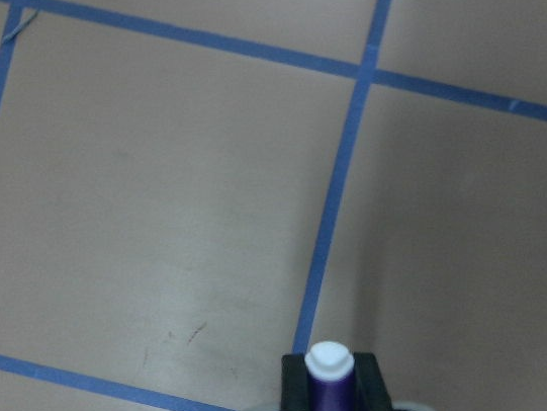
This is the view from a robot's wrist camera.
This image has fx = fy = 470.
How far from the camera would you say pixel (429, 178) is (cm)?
Its depth is about 30.8 centimetres.
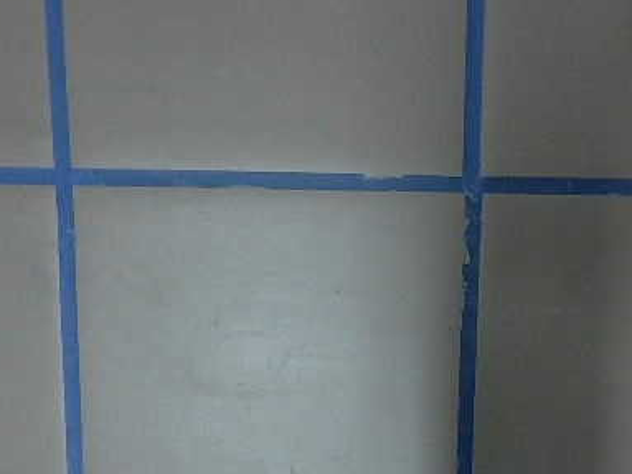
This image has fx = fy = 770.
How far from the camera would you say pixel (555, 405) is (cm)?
Its depth is about 44.6 centimetres.
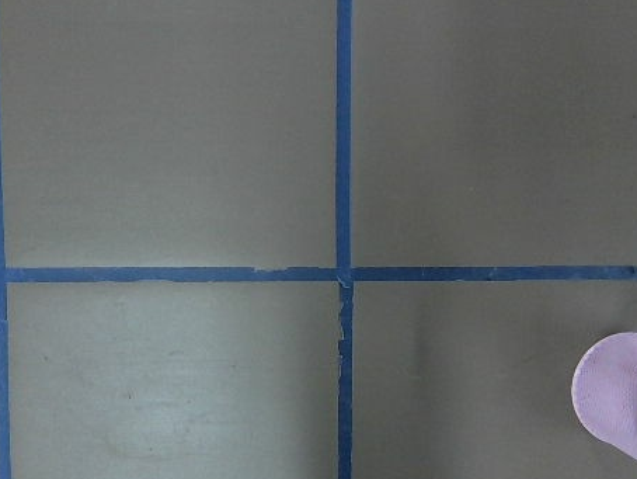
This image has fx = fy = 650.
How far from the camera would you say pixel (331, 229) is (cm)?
Its depth is about 45.7 centimetres.
